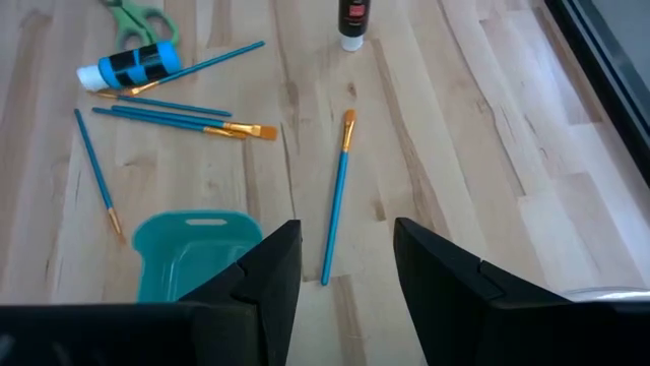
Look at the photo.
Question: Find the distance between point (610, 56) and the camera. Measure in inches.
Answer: About 14.8 inches.

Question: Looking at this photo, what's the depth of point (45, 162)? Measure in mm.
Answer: Roughly 338 millimeters.

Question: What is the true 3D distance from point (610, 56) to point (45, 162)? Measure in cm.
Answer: I'd say 62.9 centimeters.

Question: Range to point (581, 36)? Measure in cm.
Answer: It's about 38.8 centimeters away.

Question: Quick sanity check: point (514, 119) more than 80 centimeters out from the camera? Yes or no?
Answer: No.

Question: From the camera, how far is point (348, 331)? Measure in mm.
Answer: 283 millimeters or so.

